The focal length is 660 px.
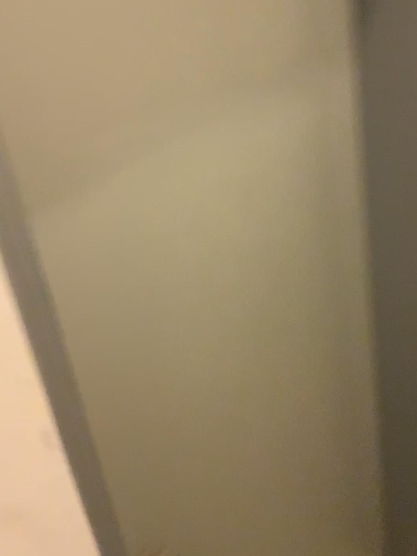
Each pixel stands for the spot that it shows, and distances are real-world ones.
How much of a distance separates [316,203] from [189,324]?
13.4 inches

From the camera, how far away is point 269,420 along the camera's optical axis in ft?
4.27

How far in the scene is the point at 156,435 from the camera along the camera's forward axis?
3.71 feet

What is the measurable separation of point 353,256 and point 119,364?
2.27ft

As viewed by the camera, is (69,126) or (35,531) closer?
(35,531)

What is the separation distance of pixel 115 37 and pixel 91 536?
24.5 inches

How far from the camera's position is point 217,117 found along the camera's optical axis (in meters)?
1.04

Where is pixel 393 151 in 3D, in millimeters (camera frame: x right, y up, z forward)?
(398, 272, 1397)

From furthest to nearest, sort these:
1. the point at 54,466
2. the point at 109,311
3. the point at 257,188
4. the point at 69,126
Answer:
1. the point at 257,188
2. the point at 109,311
3. the point at 69,126
4. the point at 54,466

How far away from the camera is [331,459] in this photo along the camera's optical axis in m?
1.58

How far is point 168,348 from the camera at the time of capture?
42.7 inches

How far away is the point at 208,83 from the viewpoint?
3.34 ft

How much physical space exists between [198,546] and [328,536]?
47 cm

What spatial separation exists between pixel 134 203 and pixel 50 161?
0.14 m

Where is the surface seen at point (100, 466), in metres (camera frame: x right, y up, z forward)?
(-0.17, -0.30, 1.09)

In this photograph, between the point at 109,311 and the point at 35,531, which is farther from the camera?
the point at 109,311

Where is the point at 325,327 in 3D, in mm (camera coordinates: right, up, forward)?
(239, -100, 1356)

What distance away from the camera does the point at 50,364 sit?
25.7 inches

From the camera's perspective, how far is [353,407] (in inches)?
70.4

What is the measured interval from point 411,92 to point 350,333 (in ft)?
1.99

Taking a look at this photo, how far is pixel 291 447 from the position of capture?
1386mm

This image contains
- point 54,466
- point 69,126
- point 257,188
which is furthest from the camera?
point 257,188

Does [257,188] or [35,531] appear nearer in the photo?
[35,531]
